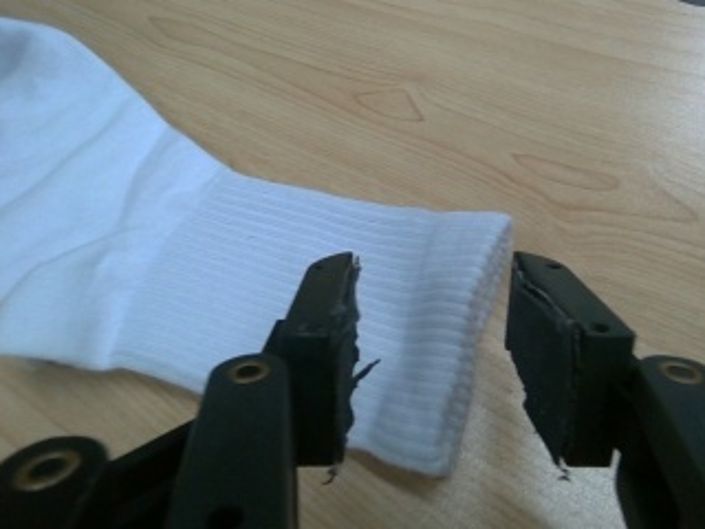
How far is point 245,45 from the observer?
0.223m

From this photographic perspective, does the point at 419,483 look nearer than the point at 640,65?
Yes

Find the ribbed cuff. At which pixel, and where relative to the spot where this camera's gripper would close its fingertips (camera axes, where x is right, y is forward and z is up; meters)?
[443, 320], offset (0.005, 0.007, -0.008)

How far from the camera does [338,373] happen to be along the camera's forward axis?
0.076 meters

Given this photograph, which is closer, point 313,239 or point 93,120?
point 313,239

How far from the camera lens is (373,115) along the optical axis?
0.188 metres

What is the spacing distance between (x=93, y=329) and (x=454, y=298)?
0.102 meters

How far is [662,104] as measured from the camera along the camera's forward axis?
168 millimetres

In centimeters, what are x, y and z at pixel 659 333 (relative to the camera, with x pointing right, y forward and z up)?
(8.7, 12.9, -2.0)

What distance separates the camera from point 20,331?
0.136m

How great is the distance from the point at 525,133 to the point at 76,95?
184 mm

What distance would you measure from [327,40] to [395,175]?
0.279 feet

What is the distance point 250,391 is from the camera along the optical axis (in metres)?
0.067

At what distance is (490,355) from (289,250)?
68mm

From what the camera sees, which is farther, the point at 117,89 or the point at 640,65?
the point at 117,89

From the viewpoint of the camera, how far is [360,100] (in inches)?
7.60

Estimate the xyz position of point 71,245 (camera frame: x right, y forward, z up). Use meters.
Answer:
(-0.092, 0.164, 0.006)

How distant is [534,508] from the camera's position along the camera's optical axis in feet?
0.375
